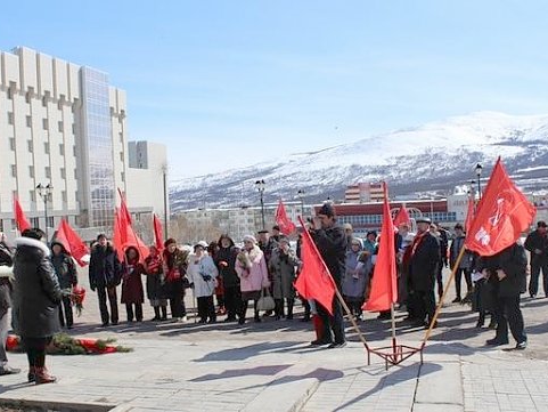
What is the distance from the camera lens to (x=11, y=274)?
802cm

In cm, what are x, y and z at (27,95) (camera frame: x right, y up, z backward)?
(-2528, 1135, -7385)

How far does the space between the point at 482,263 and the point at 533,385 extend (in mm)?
3234

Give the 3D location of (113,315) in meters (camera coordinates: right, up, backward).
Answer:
(-3.11, -2.12, -13.95)

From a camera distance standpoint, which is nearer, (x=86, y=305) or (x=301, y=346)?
(x=301, y=346)

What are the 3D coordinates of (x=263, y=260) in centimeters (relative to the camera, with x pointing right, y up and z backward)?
(-19, -102, -1345)

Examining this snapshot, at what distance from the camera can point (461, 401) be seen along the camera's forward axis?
645cm

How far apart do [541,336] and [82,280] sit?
24456 mm

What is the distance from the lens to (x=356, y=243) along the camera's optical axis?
44.6 feet

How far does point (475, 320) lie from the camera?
496 inches

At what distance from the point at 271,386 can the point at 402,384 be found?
4.21ft

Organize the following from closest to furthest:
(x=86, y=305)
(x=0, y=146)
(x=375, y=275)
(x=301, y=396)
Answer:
(x=301, y=396)
(x=375, y=275)
(x=86, y=305)
(x=0, y=146)

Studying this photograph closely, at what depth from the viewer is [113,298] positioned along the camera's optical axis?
13.8 m

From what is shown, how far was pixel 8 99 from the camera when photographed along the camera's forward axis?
7102cm

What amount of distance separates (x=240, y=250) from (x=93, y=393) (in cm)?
667

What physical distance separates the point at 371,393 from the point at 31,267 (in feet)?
12.1

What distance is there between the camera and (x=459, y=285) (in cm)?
1565

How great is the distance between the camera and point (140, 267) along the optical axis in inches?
563

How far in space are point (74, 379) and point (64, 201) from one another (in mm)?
73506

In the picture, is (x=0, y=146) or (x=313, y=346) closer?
(x=313, y=346)

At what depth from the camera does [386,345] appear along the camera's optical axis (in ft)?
32.2

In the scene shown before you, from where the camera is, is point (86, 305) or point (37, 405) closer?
point (37, 405)

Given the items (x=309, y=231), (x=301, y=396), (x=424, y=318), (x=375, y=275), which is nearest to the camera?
(x=301, y=396)
